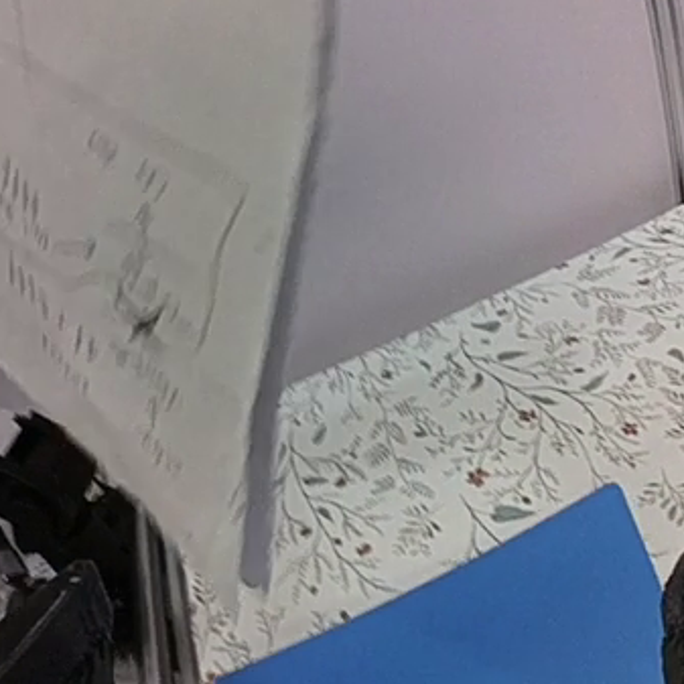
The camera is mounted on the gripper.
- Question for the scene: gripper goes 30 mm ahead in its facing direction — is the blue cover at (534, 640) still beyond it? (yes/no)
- Yes
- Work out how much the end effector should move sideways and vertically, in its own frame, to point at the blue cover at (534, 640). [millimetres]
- It's 53 mm to the right and 125 mm down in the gripper's frame.
